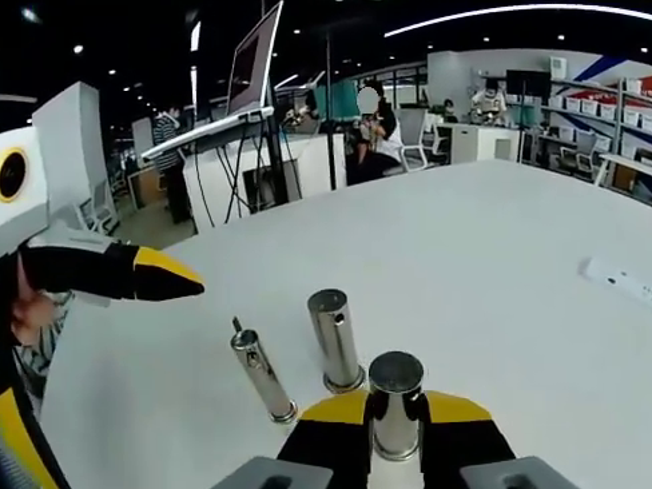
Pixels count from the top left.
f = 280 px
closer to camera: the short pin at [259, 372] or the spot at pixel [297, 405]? short pin at [259, 372]
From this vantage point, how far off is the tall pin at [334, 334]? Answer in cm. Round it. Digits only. 13
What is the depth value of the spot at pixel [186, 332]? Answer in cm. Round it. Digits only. 22
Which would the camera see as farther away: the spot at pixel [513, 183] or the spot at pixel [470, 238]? spot at pixel [513, 183]
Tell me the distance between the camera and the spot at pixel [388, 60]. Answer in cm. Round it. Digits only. 491
